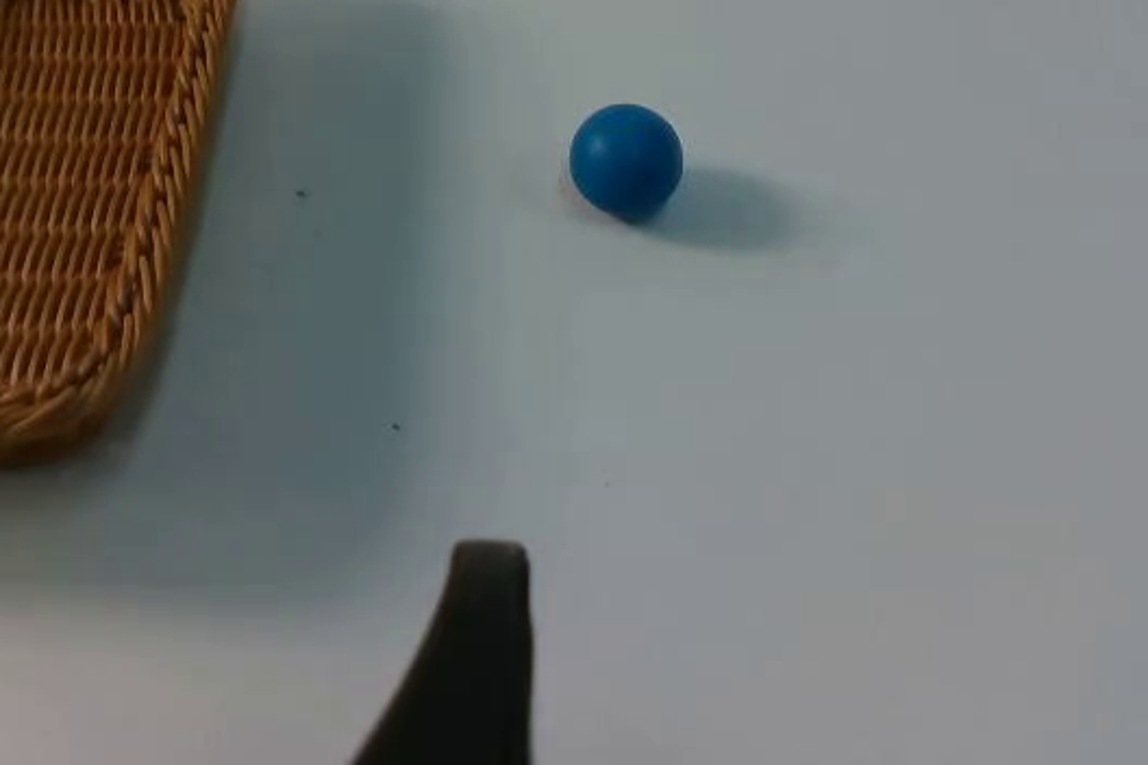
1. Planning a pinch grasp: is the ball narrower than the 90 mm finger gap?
yes
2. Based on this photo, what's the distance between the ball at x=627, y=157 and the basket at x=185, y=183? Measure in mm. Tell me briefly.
Roughly 165 mm in a straight line.
